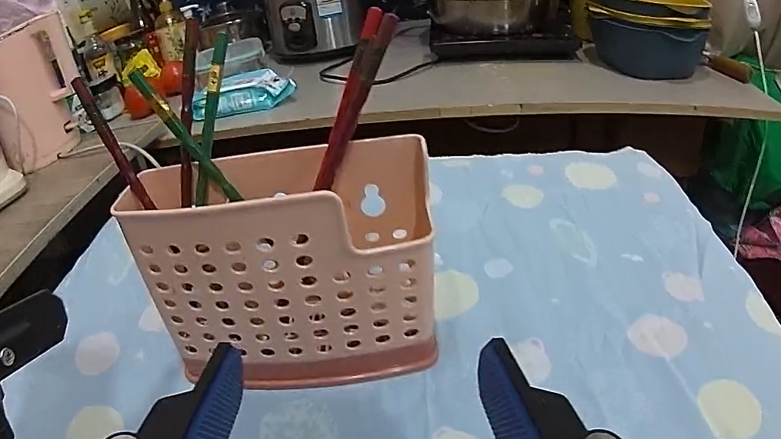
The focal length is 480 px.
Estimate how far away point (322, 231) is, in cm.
25.3
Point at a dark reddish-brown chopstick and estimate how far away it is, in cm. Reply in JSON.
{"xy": [120, 165], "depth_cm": 27.5}
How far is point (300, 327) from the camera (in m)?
0.293
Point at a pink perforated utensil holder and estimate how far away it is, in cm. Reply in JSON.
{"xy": [321, 284], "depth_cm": 27.4}
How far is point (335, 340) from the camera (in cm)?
30.1
